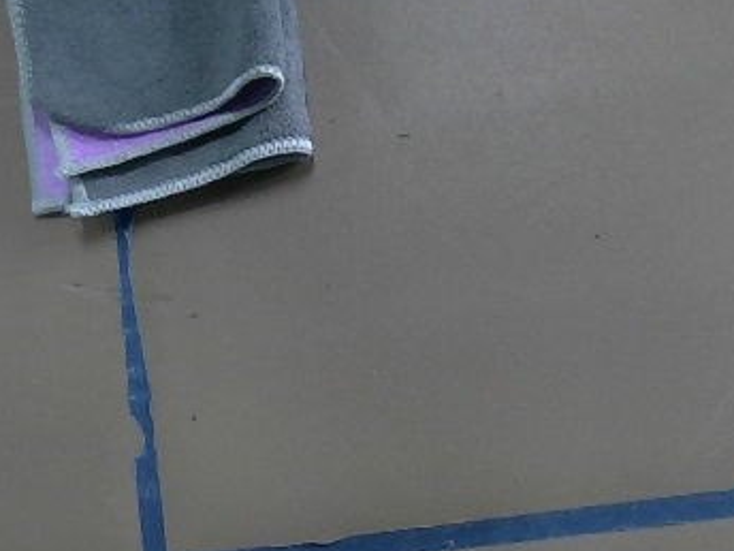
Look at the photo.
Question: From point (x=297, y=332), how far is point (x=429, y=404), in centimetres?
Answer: 5.9

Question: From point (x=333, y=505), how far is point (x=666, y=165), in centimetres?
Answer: 17.8

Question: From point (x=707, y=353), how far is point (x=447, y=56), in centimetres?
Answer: 15.1

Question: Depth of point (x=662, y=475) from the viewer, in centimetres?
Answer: 35.3

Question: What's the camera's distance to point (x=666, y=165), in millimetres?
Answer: 377

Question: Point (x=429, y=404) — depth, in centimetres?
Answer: 37.0

